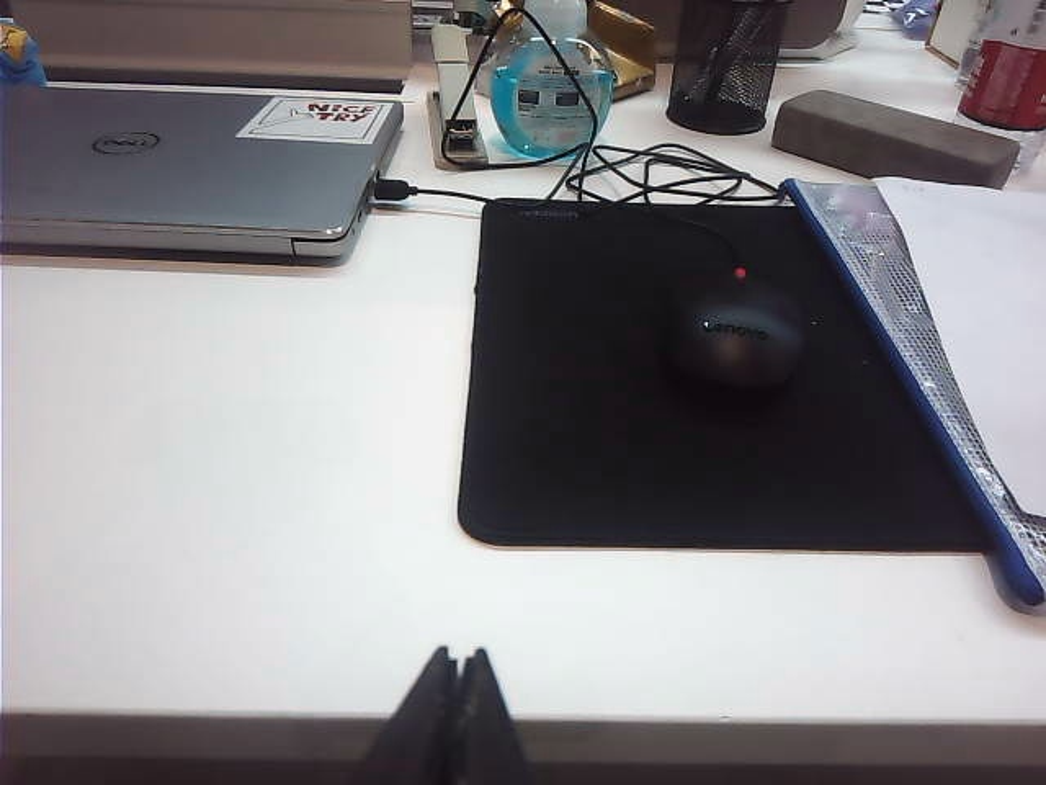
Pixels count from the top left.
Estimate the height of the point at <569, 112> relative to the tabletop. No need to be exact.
3 centimetres
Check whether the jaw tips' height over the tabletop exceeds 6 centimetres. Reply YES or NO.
YES
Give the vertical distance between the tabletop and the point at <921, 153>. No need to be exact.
3 centimetres
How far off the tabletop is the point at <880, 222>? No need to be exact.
2 centimetres
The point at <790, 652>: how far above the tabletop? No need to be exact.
0 centimetres
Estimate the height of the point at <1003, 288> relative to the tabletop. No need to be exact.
2 centimetres
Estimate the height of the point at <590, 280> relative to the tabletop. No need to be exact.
0 centimetres
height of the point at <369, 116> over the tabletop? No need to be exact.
2 centimetres
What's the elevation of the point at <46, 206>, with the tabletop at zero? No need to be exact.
2 centimetres
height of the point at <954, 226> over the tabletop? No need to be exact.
2 centimetres
